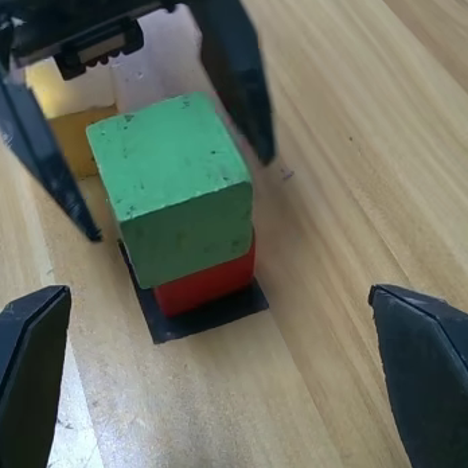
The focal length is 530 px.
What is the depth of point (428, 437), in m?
0.09
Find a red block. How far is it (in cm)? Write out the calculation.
Location: (191, 291)
Endpoints: (160, 308), (254, 258)
Apparent size = √((254 − 160)² + (308 − 258)²) = 106 px
Actual size ≈ 4.0 cm
Depth = focal length × actual size ÷ apparent size = 530 × 4.0 ÷ 106 = 20.0 cm
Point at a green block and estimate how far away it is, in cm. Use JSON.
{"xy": [170, 163], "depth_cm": 14.8}
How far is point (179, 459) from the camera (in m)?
0.18
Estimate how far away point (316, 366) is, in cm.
19.6
